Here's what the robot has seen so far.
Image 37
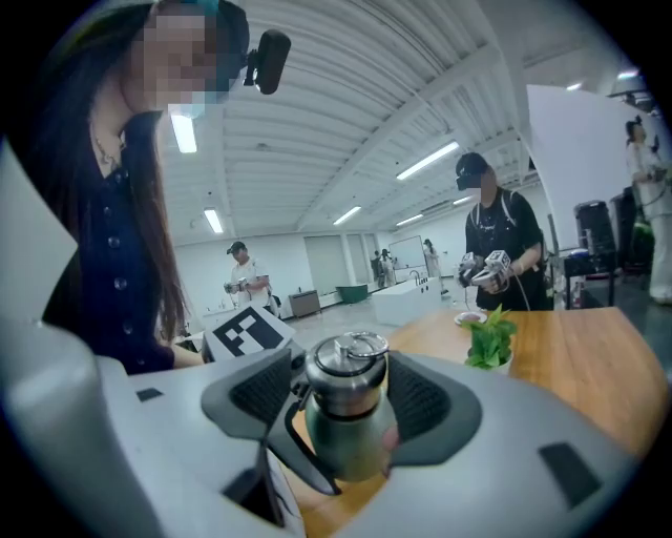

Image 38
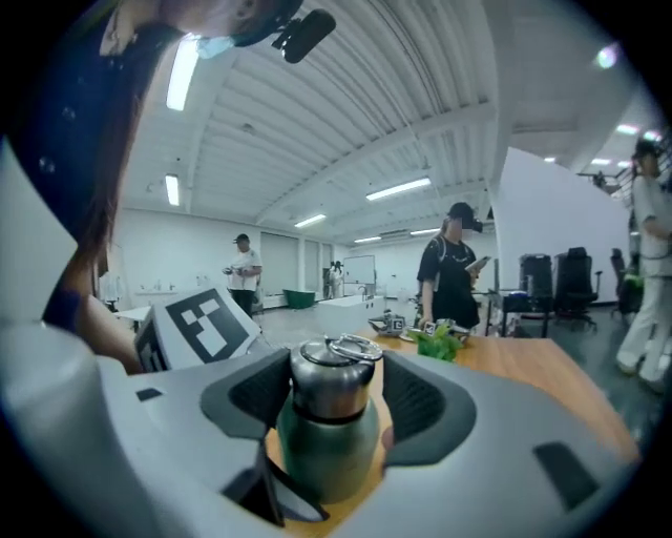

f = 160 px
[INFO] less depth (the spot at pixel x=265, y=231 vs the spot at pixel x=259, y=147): The spot at pixel x=259, y=147
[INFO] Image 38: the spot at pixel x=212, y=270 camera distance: 3.27 m
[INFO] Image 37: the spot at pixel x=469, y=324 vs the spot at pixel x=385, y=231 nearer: The spot at pixel x=469, y=324
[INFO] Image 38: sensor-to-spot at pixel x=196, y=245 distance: 3.03 m
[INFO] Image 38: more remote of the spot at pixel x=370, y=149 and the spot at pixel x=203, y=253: The spot at pixel x=203, y=253
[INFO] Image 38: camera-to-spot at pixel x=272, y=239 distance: 4.42 m
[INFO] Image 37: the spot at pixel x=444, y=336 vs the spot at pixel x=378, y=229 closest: The spot at pixel x=444, y=336
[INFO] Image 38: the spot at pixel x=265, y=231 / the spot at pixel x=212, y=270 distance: 1.76 m
